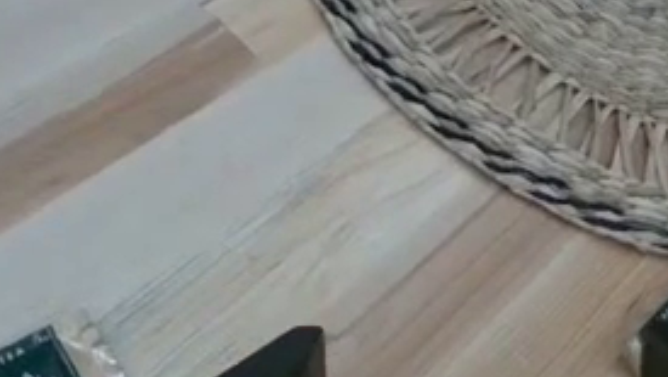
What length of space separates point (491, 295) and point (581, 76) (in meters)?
0.116

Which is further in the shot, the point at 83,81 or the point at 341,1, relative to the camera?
the point at 341,1

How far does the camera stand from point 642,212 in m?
0.305

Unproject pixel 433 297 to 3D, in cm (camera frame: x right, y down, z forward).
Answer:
(3.6, 3.9, 27.7)

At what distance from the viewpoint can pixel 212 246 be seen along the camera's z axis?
0.900 ft

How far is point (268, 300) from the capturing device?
10.54 inches

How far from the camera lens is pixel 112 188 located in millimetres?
280

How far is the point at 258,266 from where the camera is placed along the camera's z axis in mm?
273

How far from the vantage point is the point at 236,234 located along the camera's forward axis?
278mm

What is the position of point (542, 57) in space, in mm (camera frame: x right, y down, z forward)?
(92, -57, 339)

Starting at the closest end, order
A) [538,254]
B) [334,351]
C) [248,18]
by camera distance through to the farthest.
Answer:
[334,351] < [538,254] < [248,18]

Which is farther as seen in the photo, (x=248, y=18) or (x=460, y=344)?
(x=248, y=18)

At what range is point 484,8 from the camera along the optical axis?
1.141 feet

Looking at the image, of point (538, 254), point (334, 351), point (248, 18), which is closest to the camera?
point (334, 351)

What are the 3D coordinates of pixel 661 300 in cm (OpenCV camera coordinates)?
(12.7, 4.3, 29.1)

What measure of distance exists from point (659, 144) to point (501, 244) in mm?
92

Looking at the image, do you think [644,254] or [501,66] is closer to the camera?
[644,254]

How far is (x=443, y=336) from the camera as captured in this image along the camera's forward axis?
270mm

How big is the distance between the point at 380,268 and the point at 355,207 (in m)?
0.026

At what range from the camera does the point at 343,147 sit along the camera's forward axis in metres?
0.303

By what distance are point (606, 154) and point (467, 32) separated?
0.259 feet

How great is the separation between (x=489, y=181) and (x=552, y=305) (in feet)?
0.180

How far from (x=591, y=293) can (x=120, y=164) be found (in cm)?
17.8
